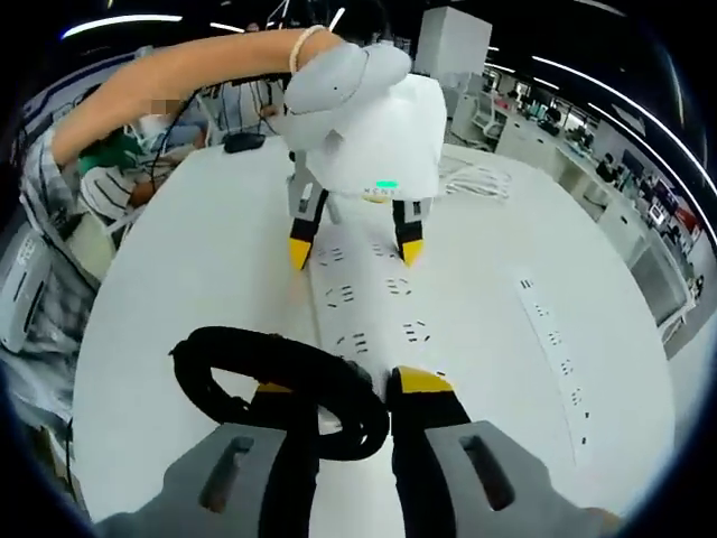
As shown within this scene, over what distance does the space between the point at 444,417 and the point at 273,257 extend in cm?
23.9

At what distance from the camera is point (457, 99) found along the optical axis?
2.807 metres

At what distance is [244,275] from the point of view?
24.0 centimetres

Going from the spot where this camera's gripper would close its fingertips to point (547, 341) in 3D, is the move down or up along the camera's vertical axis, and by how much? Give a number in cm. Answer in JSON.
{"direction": "down", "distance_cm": 3.3}

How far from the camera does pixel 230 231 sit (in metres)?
0.281

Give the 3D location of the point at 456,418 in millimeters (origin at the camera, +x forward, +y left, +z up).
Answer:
(65, -35, -52)

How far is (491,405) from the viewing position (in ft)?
0.541

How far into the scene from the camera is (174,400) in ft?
0.463

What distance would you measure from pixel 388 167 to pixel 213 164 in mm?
495

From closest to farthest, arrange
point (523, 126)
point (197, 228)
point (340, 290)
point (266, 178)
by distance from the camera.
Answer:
point (340, 290) → point (197, 228) → point (266, 178) → point (523, 126)

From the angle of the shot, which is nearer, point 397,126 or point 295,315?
point 397,126

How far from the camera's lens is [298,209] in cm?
18.7

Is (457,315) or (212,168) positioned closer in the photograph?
(457,315)

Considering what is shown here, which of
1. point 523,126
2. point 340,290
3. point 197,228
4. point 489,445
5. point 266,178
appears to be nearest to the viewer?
point 489,445

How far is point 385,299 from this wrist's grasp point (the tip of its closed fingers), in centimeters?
7.8

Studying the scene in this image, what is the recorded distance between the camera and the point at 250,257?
25.6 cm

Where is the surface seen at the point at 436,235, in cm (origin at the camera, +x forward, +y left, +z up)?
(30.8, -10.9, 4.5)

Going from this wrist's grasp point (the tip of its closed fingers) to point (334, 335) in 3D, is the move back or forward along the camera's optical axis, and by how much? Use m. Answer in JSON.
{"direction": "forward", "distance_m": 0.052}

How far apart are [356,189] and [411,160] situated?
1.06 inches

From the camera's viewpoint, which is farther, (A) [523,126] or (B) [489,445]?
(A) [523,126]

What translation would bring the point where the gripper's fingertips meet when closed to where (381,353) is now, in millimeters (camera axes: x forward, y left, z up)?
(37, -7, -7)

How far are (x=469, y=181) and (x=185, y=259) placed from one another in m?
0.451

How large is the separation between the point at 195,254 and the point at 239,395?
0.186 meters

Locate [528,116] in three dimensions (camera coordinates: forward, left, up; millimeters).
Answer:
(2375, -2702, 2403)

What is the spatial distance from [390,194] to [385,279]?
0.403ft

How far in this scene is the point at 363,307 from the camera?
0.192m

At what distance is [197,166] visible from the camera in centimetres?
41.0
